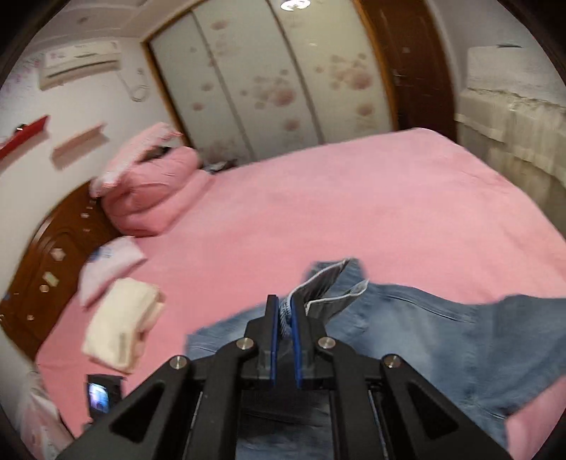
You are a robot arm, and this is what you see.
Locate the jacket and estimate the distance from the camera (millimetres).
(442, 340), 241mm
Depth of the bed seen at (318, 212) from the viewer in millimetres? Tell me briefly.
632mm.
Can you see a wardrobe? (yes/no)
Yes.
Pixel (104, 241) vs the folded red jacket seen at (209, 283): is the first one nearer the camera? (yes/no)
I can't see the folded red jacket here.
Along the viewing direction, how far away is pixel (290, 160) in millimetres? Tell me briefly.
Its depth is about 1151mm.
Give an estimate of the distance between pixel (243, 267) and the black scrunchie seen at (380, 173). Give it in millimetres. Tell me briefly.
I can't tell, because I don't see any black scrunchie.
